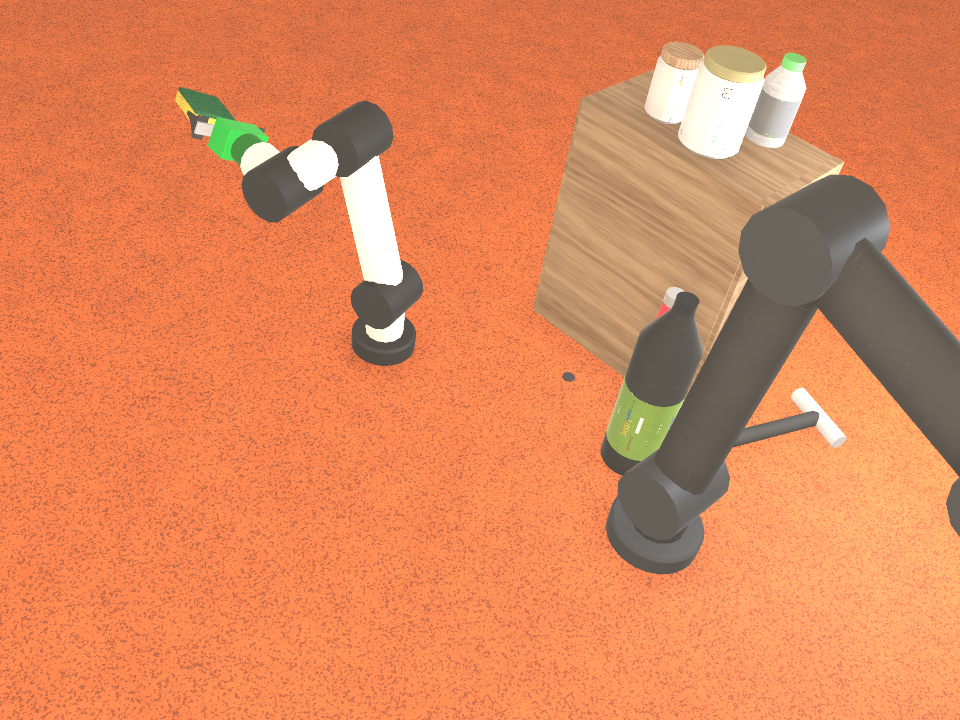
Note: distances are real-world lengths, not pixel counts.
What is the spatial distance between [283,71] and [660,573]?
1453mm

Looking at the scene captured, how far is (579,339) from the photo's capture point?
1561mm

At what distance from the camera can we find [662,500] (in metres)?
1.163

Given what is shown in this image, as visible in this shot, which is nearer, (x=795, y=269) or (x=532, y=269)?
(x=795, y=269)

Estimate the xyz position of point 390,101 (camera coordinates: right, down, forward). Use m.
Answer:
(-0.201, -0.580, 2.072)

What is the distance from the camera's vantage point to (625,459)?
4.412 feet

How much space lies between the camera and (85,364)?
1.385 metres

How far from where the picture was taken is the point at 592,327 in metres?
1.526

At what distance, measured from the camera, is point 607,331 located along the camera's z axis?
150.4 centimetres

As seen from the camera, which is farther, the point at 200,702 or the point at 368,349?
the point at 368,349

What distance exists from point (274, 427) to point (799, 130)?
1.538 meters

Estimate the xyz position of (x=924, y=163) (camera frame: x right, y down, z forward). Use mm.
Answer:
(1057, -467, 2198)

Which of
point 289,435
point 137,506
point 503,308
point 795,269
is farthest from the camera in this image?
point 503,308

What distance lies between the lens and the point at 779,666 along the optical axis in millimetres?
1174

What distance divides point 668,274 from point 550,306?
27.1 centimetres

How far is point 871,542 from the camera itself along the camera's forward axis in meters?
1.340

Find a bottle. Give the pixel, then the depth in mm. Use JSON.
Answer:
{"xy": [778, 103], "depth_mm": 1267}

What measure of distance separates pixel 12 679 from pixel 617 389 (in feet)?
3.059
